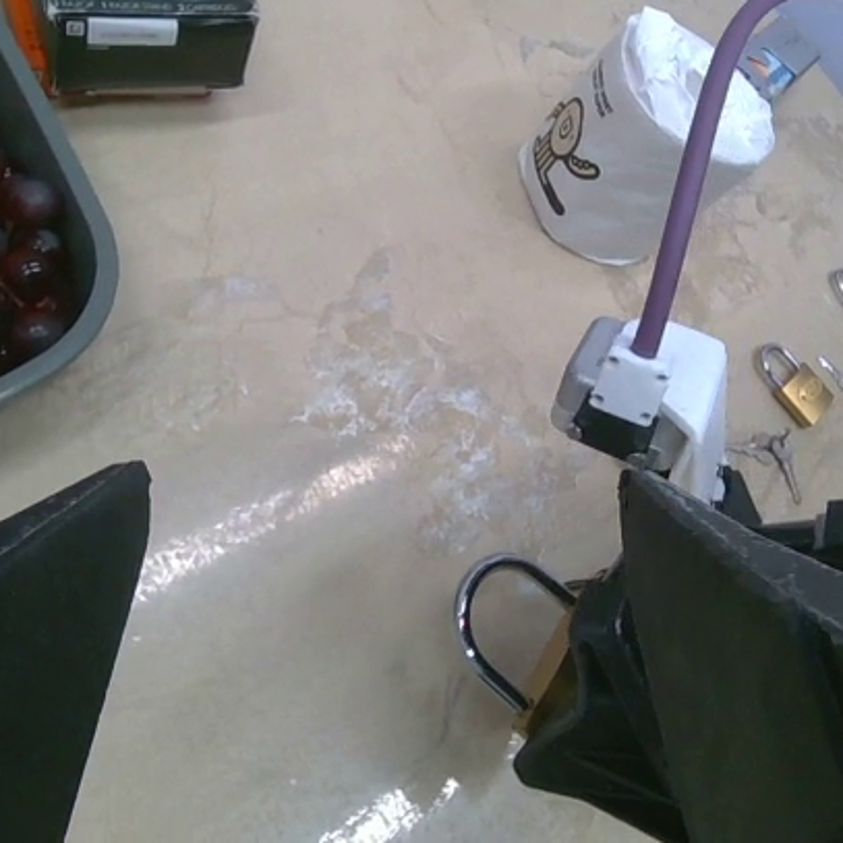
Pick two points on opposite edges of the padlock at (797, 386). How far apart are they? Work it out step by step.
Physical size ≈ 5.8 cm
Edges: (763, 346), (820, 414)
Size in the image = √((820 − 763)² + (414 − 346)²) = 89 px
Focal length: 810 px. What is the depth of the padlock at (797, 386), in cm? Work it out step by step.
Depth = focal length × physical size ÷ size in the image = 810 × 5.8 ÷ 89 = 52.8 cm
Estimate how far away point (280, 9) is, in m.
0.508
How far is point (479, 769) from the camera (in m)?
0.360
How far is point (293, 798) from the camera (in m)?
0.326
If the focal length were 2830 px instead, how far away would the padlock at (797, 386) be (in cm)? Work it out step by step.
Depth = focal length × physical size ÷ size in the image = 2830 × 5.8 ÷ 89 = 184.4 cm
